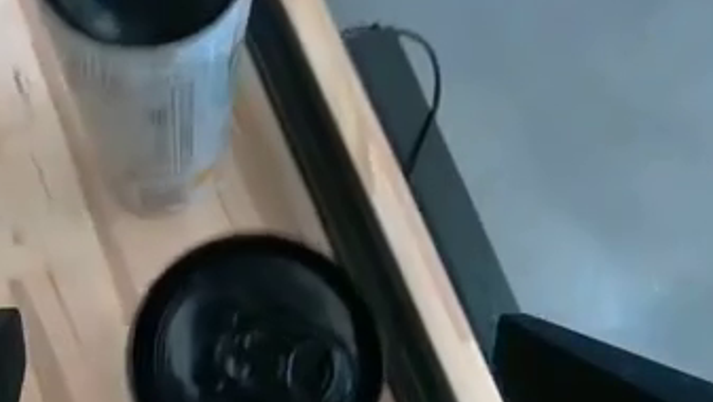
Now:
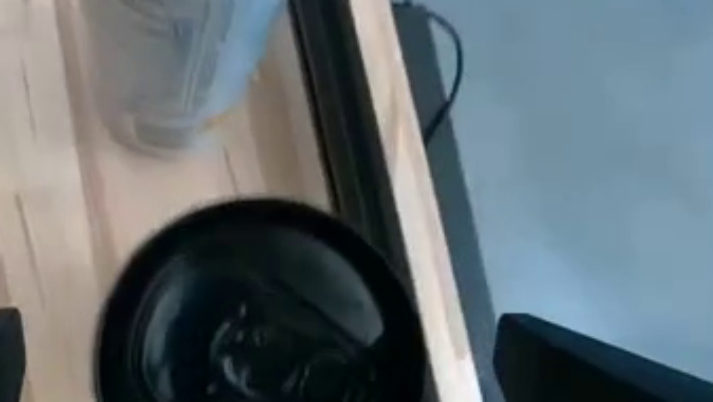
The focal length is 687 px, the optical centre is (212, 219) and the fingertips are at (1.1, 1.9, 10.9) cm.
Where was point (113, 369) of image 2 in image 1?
[145, 381]
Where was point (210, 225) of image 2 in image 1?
[199, 261]
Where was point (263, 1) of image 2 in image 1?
[217, 77]
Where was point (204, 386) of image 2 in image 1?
[215, 384]
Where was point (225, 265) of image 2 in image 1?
[215, 290]
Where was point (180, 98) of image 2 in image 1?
[169, 164]
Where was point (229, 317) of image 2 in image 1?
[225, 329]
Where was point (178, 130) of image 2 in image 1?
[175, 189]
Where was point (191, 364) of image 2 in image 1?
[205, 369]
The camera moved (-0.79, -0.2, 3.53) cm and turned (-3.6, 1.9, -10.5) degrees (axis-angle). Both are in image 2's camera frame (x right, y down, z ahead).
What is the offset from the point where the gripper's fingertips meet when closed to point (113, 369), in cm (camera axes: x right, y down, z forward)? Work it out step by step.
Same point in image 1: (145, 381)
Lens distortion: small
Without the rotation = (145, 381) rotated by (3.6, -1.9, 10.5) degrees = (99, 320)
Disparity in y = 320 - 369 = -49 px
Pixels from centre = 320 - 219 = 101 px
Depth = (focal length * move down - pixels from centre * move ahead) / disparity = (687 * (-0.2) - 101 * 3.53) / (-49) = (-137.4 - 356.53) / (-49) = -493.93 / (-49) = 10.1 cm
Right of the camera = (x - centre x) * depth / focal length = (113 - 212) * 10.1 / 687 = -1.5 cm
Down from the camera = (y - centre y) * depth / focal length = (369 - 219) * 10.1 / 687 = 2.2 cm
From the fingertips = (right, down, depth) - fingertips = (-1.5, 2.2, 10.1) - (1.1, 1.9, 10.9) = (-2.6, 0.3, -0.8) cm
If I closed now, would that point be between the fingertips? maybe
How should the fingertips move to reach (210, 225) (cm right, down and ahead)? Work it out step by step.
Same point in image 1: (199, 261)
Lens distortion: small
Without the rotation = (199, 261) rotated by (3.6, -1.9, 10.5) degrees = (173, 213)
Disparity in x = 173 - 210 = -37 px
Pixels from centre = 173 - 212 = -39 px
Depth = (focal length * move right - pixels from centre * move ahead) / disparity = (687 * (-0.79) - (-39) * 3.53) / (-37) = (-542.73 - (-137.67)) / (-37) = -405.06 / (-37) = 10.9 cm
Right of the camera = (x - centre x) * depth / focal length = (210 - 212) * 10.9 / 687 = 0.0 cm
Down from the camera = (y - centre y) * depth / focal length = (225 - 219) * 10.9 / 687 = 0.1 cm
From the fingertips = (right, down, depth) - fingertips = (0.0, 0.1, 10.9) - (1.1, 1.9, 10.9) = (-1.1, -1.8, 0.0) cm
If I closed now, would that point be between the fingertips? maybe
